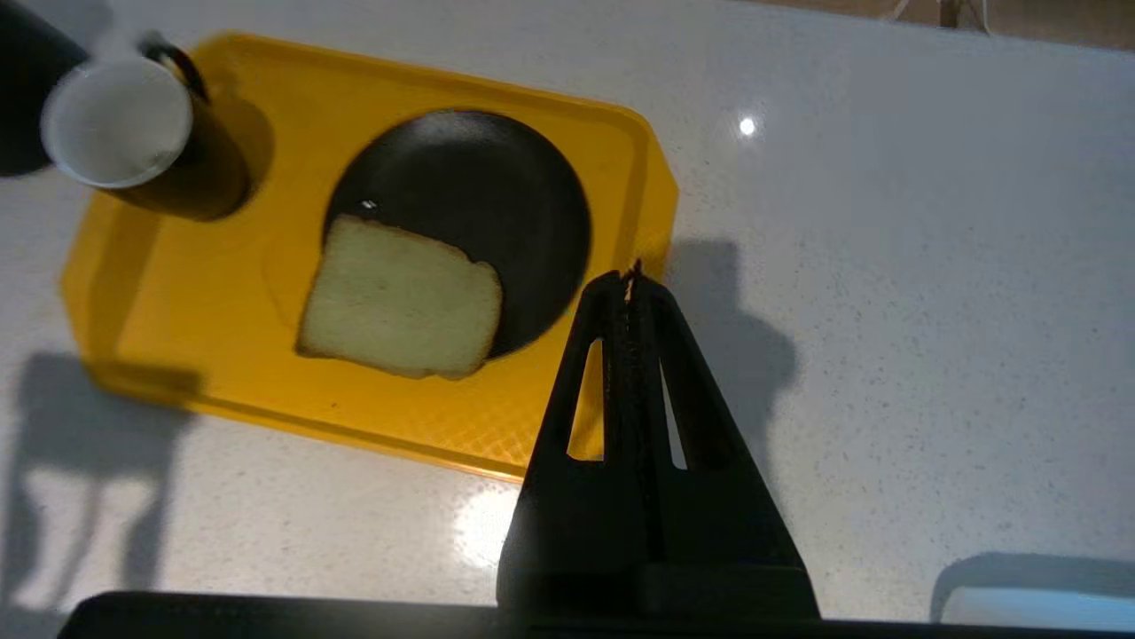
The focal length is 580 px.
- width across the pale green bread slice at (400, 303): 134 mm.
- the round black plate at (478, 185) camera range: 438 mm.
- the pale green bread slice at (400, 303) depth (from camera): 404 mm.
